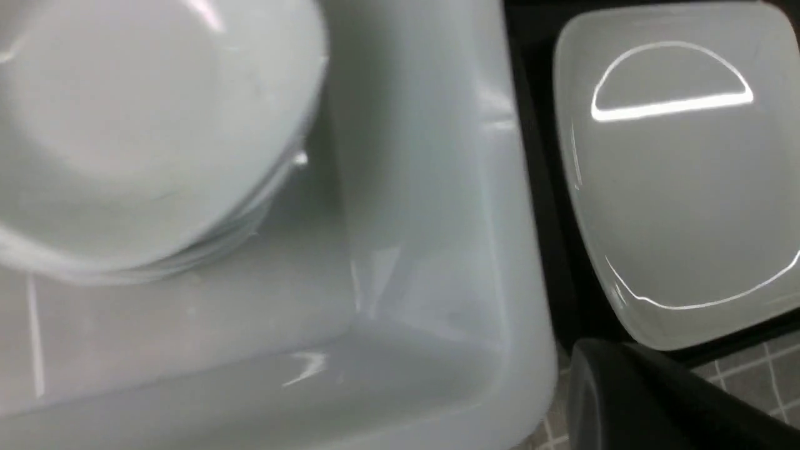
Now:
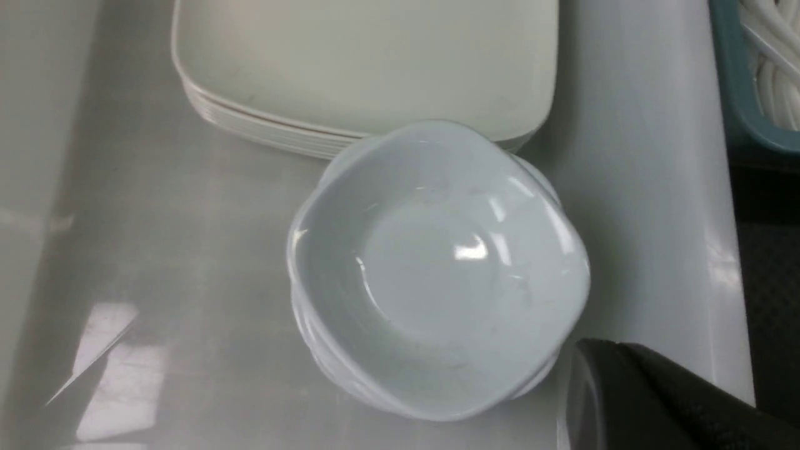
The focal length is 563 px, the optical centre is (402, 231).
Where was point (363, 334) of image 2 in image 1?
[10, 182]
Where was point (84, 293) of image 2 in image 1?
out of view
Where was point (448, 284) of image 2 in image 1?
[137, 95]
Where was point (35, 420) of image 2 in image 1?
out of view
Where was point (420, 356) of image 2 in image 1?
[111, 195]
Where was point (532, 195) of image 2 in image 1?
out of view
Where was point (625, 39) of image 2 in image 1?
out of view
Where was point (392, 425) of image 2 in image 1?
[156, 307]
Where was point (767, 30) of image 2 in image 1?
out of view
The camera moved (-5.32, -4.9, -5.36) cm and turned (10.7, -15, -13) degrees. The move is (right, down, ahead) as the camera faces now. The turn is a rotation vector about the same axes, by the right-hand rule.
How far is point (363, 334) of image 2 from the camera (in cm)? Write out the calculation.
Same point in image 1: (10, 182)
Lens distortion: small
Corrected for the turn = (10, 182) rotated by (-10.7, 15, 13) degrees = (207, 227)
Disparity in x = 207 - 363 = -156 px
Pixels from centre = 207 - 402 = -195 px
Depth = (focal length * move right - pixels from centre * move ahead) / disparity = (563 * (-5.32) - (-195) * (-5.36)) / (-156) = (-2995.16 - 1045.2) / (-156) = -4040.36 / (-156) = 25.9 cm
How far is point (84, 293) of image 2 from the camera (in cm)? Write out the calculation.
Same point in image 1: out of view, so can't triangulate
Depth ~ 35.8 cm
